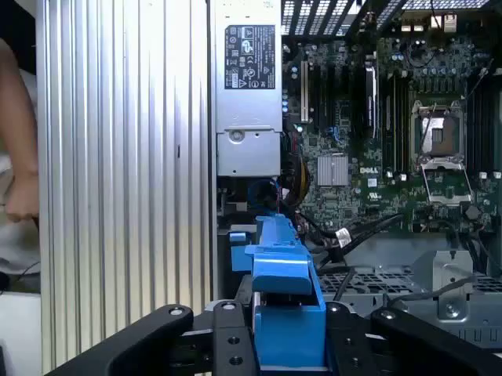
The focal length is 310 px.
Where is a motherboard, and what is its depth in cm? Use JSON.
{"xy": [370, 171], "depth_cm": 44.9}
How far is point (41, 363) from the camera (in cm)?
48.3
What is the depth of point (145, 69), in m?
0.474
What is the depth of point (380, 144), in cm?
44.7
